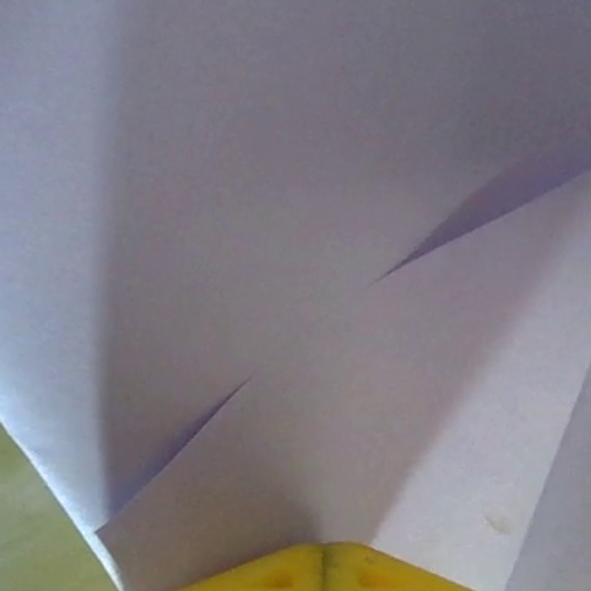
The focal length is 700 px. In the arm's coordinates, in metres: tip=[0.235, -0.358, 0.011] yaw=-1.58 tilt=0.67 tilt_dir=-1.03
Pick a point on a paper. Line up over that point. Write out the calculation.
Paper: at (137, 131)
Where the gripper would land: (324, 535)
Offset right in the image ~ -0.024 m
Offset up in the image ~ 0.053 m
Image right, in the arm's axes = (cos(yaw), sin(yaw)) = (cos(-1.58), sin(-1.58)) = (-0.009, -1.000)
Image up, in the arm's axes = (-sin(yaw), cos(yaw)) = (1.000, -0.009)
Move = offset right * image right + offset up * image up = -0.024 * (-0.009, -1.000) + 0.053 * (1.000, -0.009) = (0.053, 0.024) m
Target = tip + move = (0.235, -0.358) + (0.053, 0.024) = (0.288, -0.334) m
Distance to move = sqrt(0.053**2 + 0.024**2) = 0.058 m
Lined up before moving (within 0.02 m)? 0.058 >= 0.02, so no
